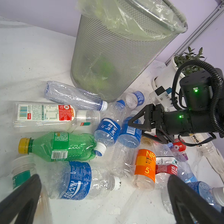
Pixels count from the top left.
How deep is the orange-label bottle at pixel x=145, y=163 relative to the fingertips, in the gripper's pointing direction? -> about 6.4 inches
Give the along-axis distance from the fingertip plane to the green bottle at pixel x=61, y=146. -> about 5.6 inches
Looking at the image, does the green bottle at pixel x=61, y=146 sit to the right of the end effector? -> no
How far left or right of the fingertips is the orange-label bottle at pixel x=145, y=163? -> right 4.1 inches
